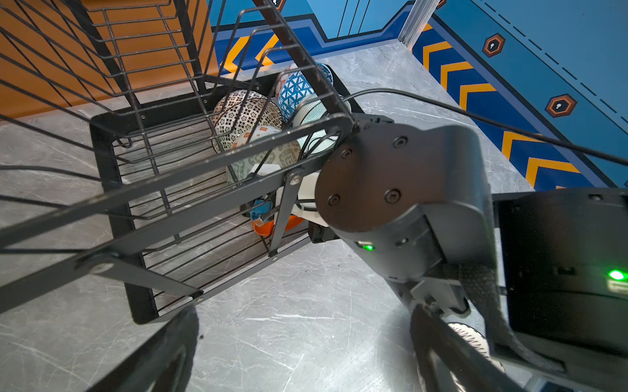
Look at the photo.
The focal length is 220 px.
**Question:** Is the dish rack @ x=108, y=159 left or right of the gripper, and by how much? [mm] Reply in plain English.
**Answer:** Centering the tool tip on the dish rack @ x=108, y=159 calls for a sideways translation of 283 millimetres to the left.

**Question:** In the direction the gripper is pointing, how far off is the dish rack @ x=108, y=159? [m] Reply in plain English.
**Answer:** The remaining forward travel before the fingers are even with the dish rack @ x=108, y=159 is 0.248 metres.

